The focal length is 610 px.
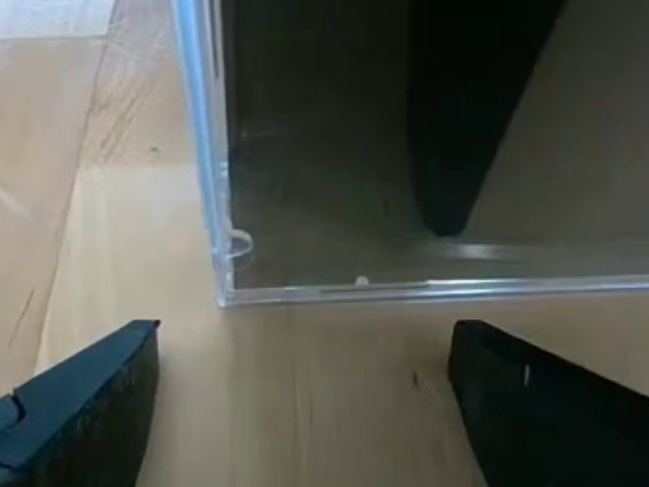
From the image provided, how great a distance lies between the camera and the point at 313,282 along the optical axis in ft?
0.397

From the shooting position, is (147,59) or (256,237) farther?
(147,59)

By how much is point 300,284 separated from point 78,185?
0.178 feet

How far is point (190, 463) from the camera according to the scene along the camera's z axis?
0.327 feet

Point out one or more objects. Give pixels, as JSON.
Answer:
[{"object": "upright clear case", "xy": [490, 108]}]

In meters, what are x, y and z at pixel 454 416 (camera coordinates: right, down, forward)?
(0.022, 0.030, 0.110)

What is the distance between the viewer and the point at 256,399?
10.7 cm

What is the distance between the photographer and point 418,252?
0.386ft

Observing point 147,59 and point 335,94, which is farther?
point 147,59

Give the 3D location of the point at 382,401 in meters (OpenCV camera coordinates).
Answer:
(0.010, 0.028, 0.110)

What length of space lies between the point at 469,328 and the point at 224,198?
45mm

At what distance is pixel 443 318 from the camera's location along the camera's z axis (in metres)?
0.121

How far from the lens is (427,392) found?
0.112m

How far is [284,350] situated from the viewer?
0.371 feet

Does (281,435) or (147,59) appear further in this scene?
(147,59)

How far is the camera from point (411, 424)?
0.357ft

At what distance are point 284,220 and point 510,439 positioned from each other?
0.047 m

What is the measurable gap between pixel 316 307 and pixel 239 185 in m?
0.034
